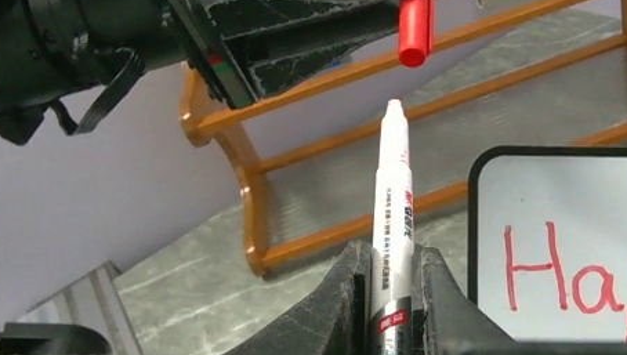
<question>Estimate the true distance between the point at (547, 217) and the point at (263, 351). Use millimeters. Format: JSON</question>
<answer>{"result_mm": 245}</answer>
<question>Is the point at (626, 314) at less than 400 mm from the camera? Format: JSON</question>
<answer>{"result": true}</answer>
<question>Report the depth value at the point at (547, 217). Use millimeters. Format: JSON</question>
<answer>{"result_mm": 297}</answer>
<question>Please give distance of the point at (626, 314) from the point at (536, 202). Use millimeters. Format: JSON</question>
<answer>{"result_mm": 72}</answer>
